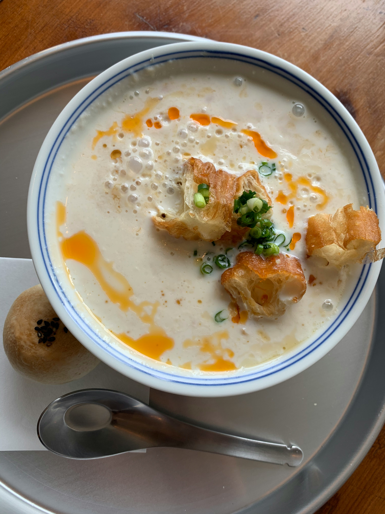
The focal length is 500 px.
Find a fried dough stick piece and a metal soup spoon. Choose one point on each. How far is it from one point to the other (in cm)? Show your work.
Fried dough stick piece: pixel (216, 205), depth ≈ 22.6 cm
Metal soup spoon: pixel (138, 430), depth ≈ 26.5 cm
Gap across the image ≈ 12.2 cm
Depth gap = 26.5 − 22.6 = 3.9 cm
Total distance = √(gap across the image² + depth gap²) = √(12.2² + 3.9²) = 12.8 cm
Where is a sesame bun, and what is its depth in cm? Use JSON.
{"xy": [42, 342], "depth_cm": 24.8}
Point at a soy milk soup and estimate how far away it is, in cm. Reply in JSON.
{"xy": [150, 181], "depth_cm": 24.2}
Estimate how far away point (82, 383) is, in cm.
26.7
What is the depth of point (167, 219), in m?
0.239
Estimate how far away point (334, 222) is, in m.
0.236
